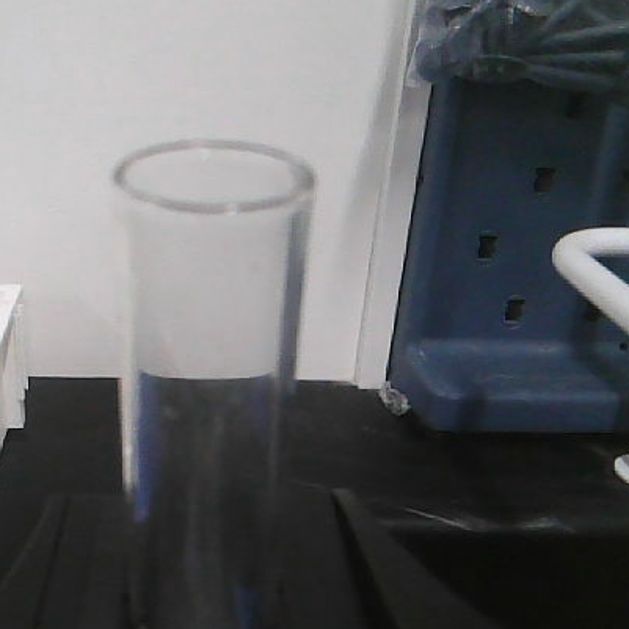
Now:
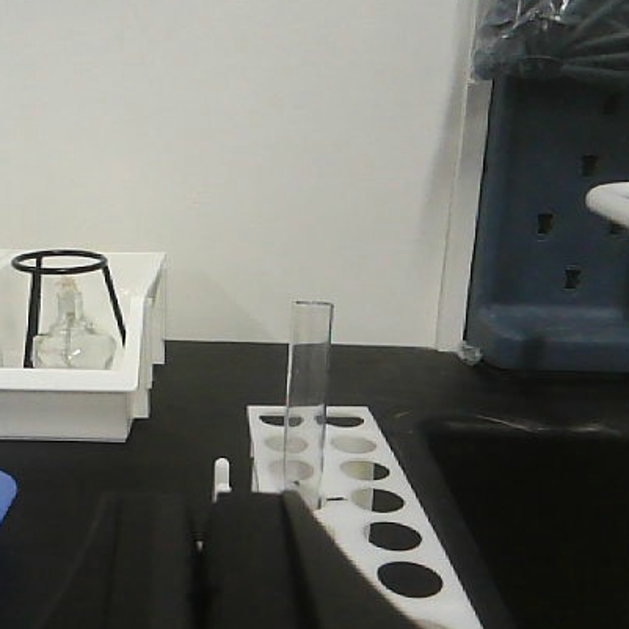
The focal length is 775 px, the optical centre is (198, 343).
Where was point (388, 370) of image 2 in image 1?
[300, 427]
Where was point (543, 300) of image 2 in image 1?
[480, 334]
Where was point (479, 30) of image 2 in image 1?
[423, 12]
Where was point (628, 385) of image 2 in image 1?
[575, 447]
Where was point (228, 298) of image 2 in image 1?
[107, 328]
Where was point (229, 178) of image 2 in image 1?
[104, 182]
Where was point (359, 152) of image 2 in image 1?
[268, 154]
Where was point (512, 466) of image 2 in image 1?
[447, 573]
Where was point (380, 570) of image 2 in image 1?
out of view
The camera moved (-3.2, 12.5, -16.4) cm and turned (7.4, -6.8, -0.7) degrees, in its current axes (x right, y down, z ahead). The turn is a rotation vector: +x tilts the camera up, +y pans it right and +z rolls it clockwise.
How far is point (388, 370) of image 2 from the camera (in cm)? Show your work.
Same point in image 1: (300, 427)
Lens distortion: small
Without the rotation = (300, 427) rotated by (-7.4, 6.8, 0.7) degrees = (397, 536)
Parallax in y = 536 - 370 = 166 px
Pixels from centre = 536 - 343 = 193 px
Depth = (focal length * move down - pixels from centre * move ahead) / parallax = (775 * 12.5 - 193 * (-16.4)) / 166 = (9687.5 - (-3165.2)) / 166 = 12852.7 / 166 = 77.4 cm
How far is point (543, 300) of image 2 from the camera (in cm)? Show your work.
Same point in image 1: (480, 334)
Lens distortion: small
Without the rotation = (480, 334) rotated by (-7.4, 6.8, 0.7) degrees = (592, 441)
Parallax in y = 441 - 300 = 141 px
Pixels from centre = 441 - 343 = 98 px
Depth = (focal length * move down - pixels from centre * move ahead) / parallax = (775 * 12.5 - 98 * (-16.4)) / 141 = (9687.5 - (-1607.2)) / 141 = 11294.7 / 141 = 80.1 cm
